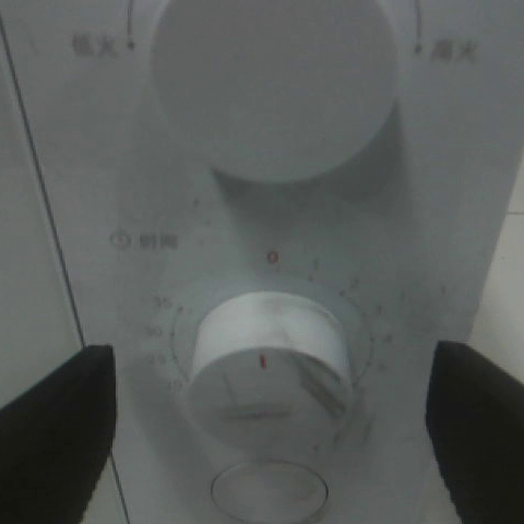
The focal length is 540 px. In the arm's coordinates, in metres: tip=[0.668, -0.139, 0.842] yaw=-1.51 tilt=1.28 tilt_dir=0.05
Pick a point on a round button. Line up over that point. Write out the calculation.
Round button: pixel (268, 495)
Where the gripper would land: (273, 382)
Offset right in the picture ≈ 0.003 m
Offset up in the picture ≈ 0.009 m (measured parallel to the ground, though from here the point appears below the landing spot)
Picture right, in the arm's axes = (cos(yaw), sin(yaw)) = (cos(-1.51), sin(-1.51)) = (0.061, -0.998)
Picture up, in the arm's axes = (-sin(yaw), cos(yaw)) = (0.998, 0.061)
Move = offset right × picture right + offset up × picture up = 0.003 × (0.061, -0.998) + 0.009 × (0.998, 0.061) = (0.009, -0.002) m
Goal = tip + move = (0.668, -0.139) + (0.009, -0.002) = (0.677, -0.141) m
Length of the move = √(0.009² + (-0.002)²) = 0.009 m
Already lined up (within 0.02 m)? 0.009 < 0.02, so yes
